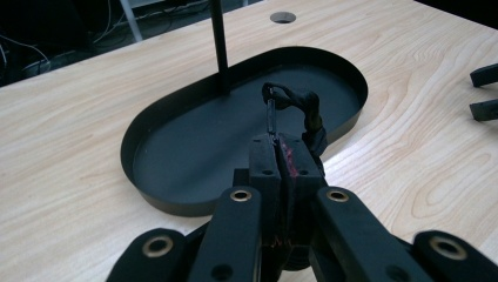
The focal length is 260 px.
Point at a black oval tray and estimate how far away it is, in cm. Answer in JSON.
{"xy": [189, 134], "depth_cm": 29.9}
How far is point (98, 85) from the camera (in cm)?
36.8
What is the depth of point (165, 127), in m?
0.308
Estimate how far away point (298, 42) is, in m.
0.421
